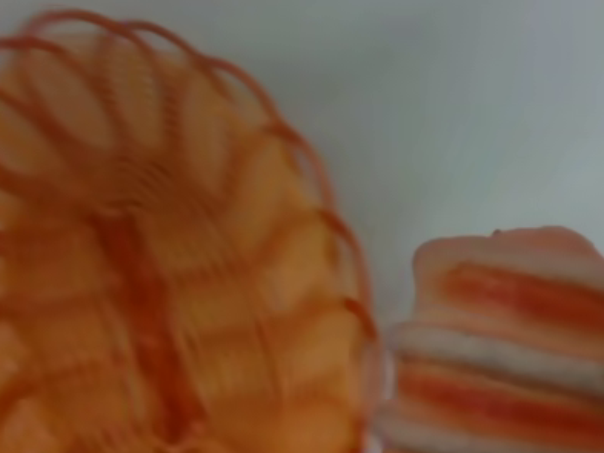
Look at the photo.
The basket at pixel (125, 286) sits 11.5 inches from the camera.
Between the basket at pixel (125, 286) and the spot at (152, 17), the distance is 4.1 inches.
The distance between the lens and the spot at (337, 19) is 13.4 inches.
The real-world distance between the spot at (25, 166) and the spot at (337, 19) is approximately 4.9 inches.
